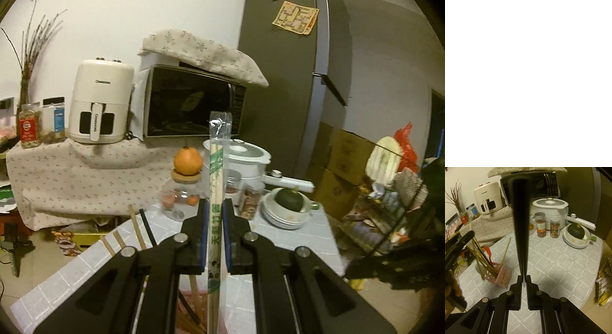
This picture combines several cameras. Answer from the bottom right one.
Prompt: How far is the grey checked tablecloth @ (549, 259) located from the dark green squash @ (576, 231) (cm)? Leave out the unit.
Response: 19.9

Prompt: Give an estimate of the distance between the red utensil @ (488, 251) and the white cooker @ (551, 209). I need it in cm. Leave out the unit.
Response: 37.5

Prompt: Find the depth of the pink utensil basket @ (503, 277). I need it in cm. Leave out the unit.
Response: 27.9

Prompt: Check whether the distance from the camera to the dark green squash @ (576, 231) exceeds 77 centimetres. Return a boolean.
Response: False

Prompt: Quick sanity check: the white cooker @ (551, 209) more than 70 centimetres out from the camera? Return a boolean.
Response: False

Prompt: Checking: how far is the red utensil @ (488, 251) from my camera right now (cm)? Leave out the unit.
Response: 27.1

Prompt: What's the depth of the grey checked tablecloth @ (549, 259) in this frame (cm)? Leave out the unit.
Response: 36.9

Prompt: What's the depth to the spot at pixel (469, 296) (cm)? Leave out the unit.
Response: 28.5

